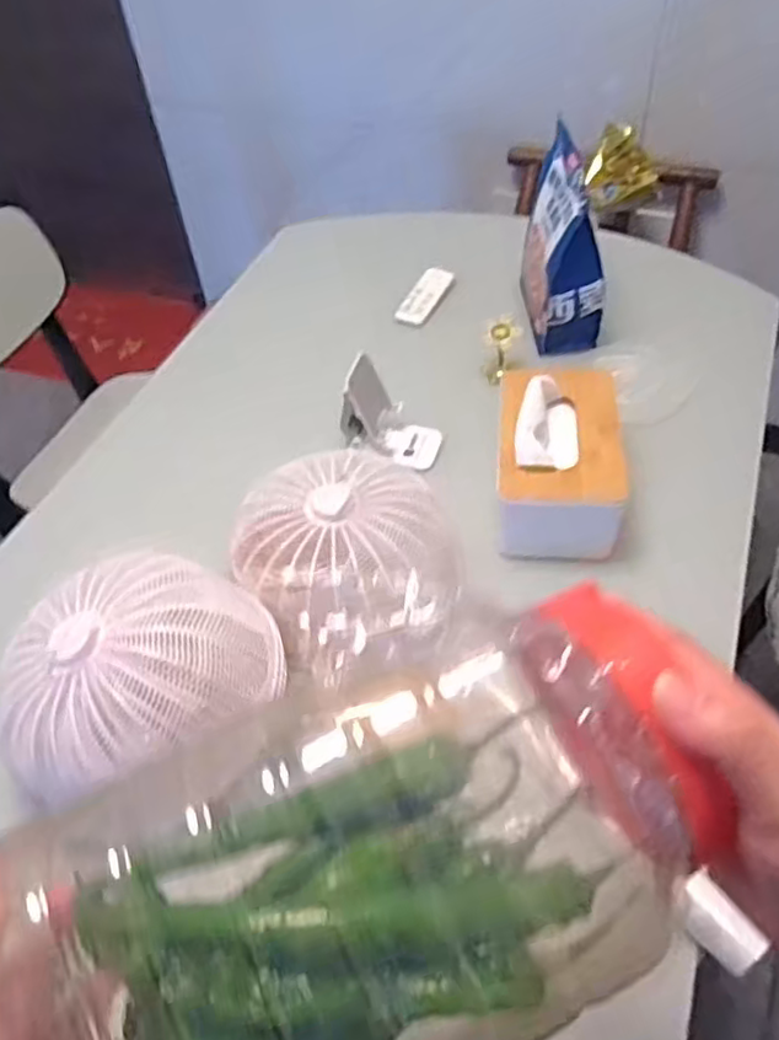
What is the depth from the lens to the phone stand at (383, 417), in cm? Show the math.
Edges: (345, 379), (431, 469)
Actual size across the view ≈ 14.9 cm
Apparent size = √((431 − 345)² + (469 − 379)²) = 124 px
Focal length ≈ 780 px
Distance from the camera = focal length × actual size ÷ apparent size = 780 × 14.9 ÷ 124 = 93.7 cm
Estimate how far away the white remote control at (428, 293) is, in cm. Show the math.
Edges: (444, 269), (404, 325)
Actual size across the view ≈ 10.3 cm
Apparent size = √((444 − 404)² + (325 − 269)²) = 69 px
Distance from the camera = focal length × actual size ÷ apparent size = 780 × 10.3 ÷ 69 = 116.4 cm
